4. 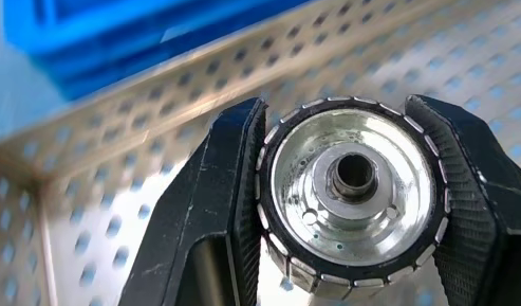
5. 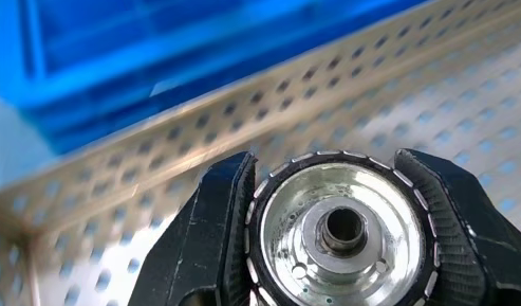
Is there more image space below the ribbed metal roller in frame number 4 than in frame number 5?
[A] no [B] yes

B

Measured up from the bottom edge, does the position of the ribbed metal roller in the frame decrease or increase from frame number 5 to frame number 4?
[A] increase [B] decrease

A

